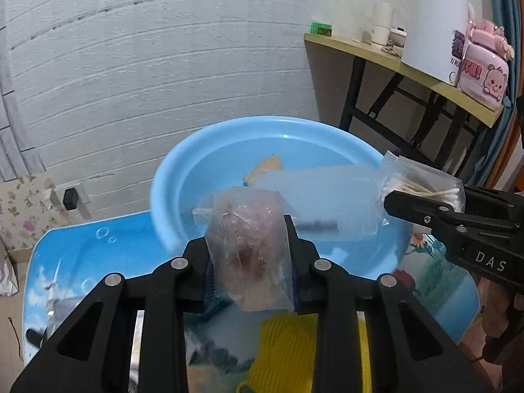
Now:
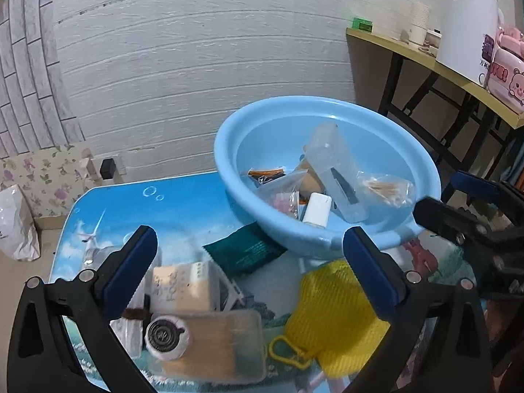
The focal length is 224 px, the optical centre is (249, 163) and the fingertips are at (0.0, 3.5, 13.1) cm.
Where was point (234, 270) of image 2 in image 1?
[190, 320]
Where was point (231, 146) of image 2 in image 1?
[171, 185]
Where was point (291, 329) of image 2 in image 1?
[254, 375]
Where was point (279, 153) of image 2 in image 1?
[232, 181]
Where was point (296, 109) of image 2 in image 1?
[246, 132]
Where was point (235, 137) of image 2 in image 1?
[178, 174]
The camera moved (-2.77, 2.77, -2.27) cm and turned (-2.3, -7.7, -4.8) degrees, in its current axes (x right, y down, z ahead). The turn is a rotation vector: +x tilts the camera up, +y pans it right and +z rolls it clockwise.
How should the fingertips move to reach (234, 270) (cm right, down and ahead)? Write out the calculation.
Same point in image 1: (190, 320)
Lens distortion: too large to triangulate
Depth by eye ≈ 19.4 cm
Right of the camera ≈ -1.4 cm
Down from the camera ≈ 10.1 cm
From the fingertips = (right, down, depth) − fingertips = (-1.4, 10.1, 19.4) − (0.0, 3.5, 13.1) = (-1.4, 6.6, 6.3) cm
Would closing now pinch that exact spot? no
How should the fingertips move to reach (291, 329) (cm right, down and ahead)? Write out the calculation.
Same point in image 1: (254, 375)
Lens distortion: too large to triangulate
Depth by eye ≈ 14.0 cm
Right of the camera ≈ 3.4 cm
Down from the camera ≈ 13.3 cm
From the fingertips = (right, down, depth) − fingertips = (3.4, 13.3, 14.0) − (0.0, 3.5, 13.1) = (3.4, 9.8, 0.9) cm
Would closing now pinch that exact spot? no
